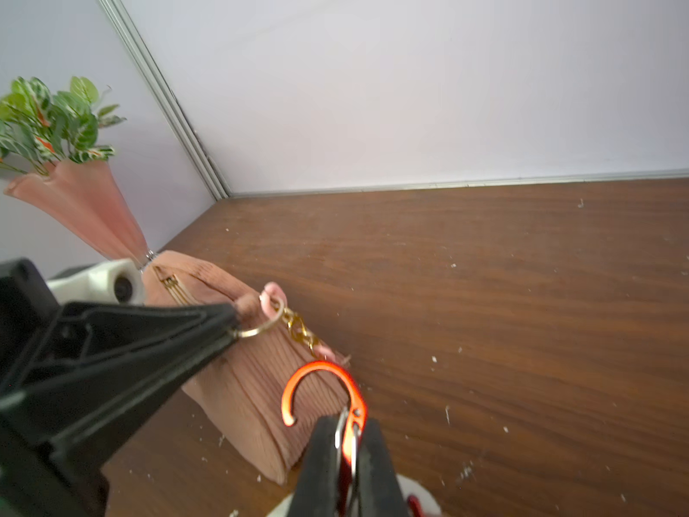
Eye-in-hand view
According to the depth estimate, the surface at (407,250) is 46.1 cm from the camera.
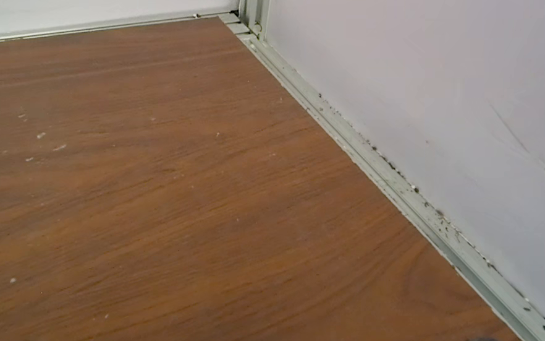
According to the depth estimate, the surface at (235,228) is 28.2 cm from the camera.
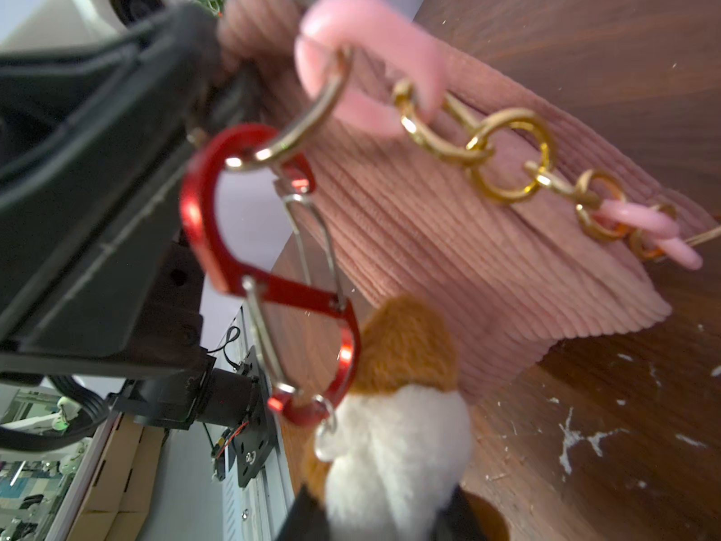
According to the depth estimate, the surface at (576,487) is 13.5 cm from the camera.
